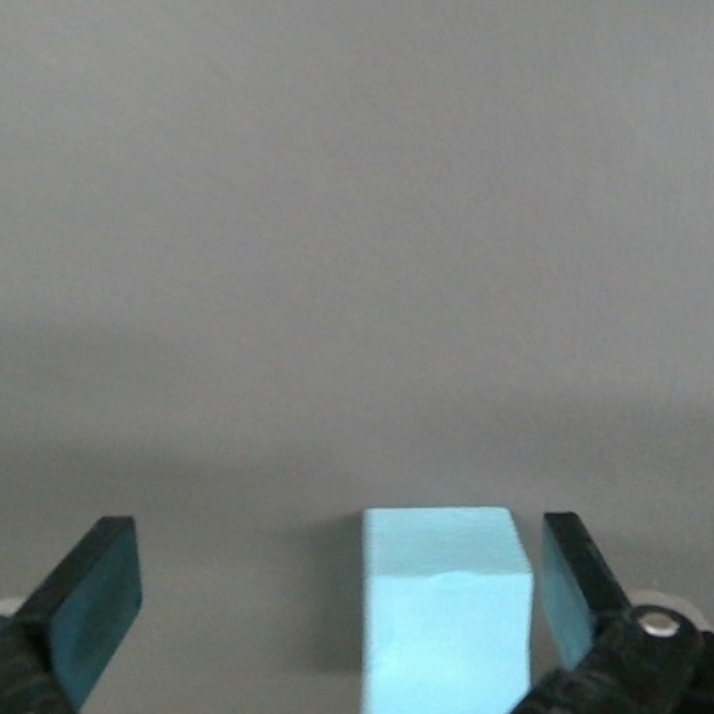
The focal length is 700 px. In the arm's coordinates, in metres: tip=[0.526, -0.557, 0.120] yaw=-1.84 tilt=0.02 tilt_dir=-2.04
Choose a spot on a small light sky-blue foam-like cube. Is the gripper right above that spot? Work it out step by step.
Small light sky-blue foam-like cube: pixel (444, 609)
Going straight down, the gripper lands at: (357, 414)
Error right in the picture: about 0.032 m
Error up in the picture: about -0.062 m
Picture right, in the arm's axes = (cos(yaw), sin(yaw)) = (cos(-1.84), sin(-1.84)) = (-0.266, -0.964)
Picture up, in the arm's axes = (-sin(yaw), cos(yaw)) = (0.964, -0.266)
Move = error right * picture right + error up * picture up = 0.032 * (-0.266, -0.964) + (-0.062) * (0.964, -0.266) = (-0.068, -0.014) m
Target = tip + move = (0.526, -0.557) + (-0.068, -0.014) = (0.458, -0.571) m
Length of the move = sqrt((-0.068)^2 + (-0.014)^2) = 0.069 m
Lined up (within 0.02 m)? 0.069 >= 0.02, so no
